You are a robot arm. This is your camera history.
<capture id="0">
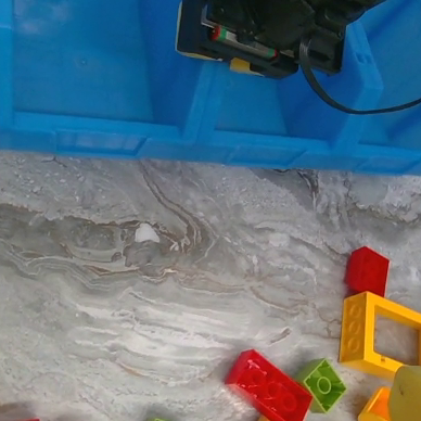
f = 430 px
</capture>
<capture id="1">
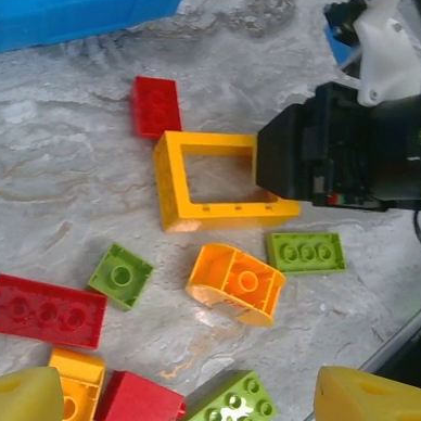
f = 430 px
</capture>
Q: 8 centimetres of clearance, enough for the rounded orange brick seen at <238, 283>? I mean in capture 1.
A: yes
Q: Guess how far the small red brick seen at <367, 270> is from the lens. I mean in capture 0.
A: 41 centimetres, roughly.
